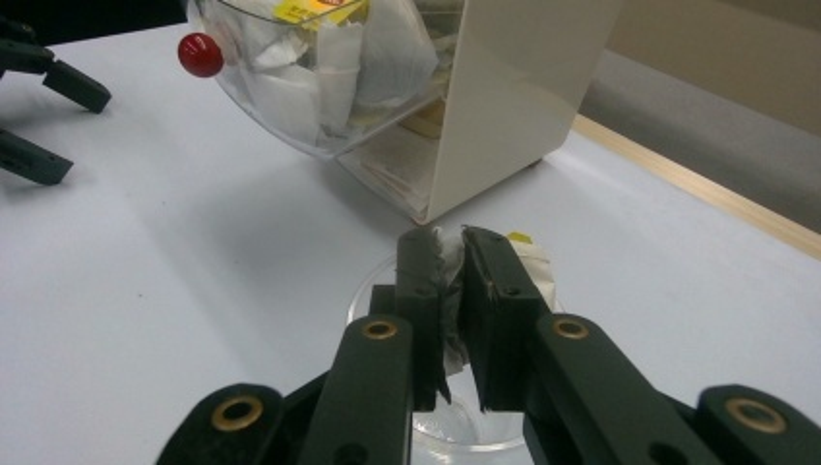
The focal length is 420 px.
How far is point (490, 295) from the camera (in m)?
0.08
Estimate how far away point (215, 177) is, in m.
0.31
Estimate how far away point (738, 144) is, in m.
1.84
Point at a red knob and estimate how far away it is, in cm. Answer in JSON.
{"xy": [198, 53], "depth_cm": 17.0}
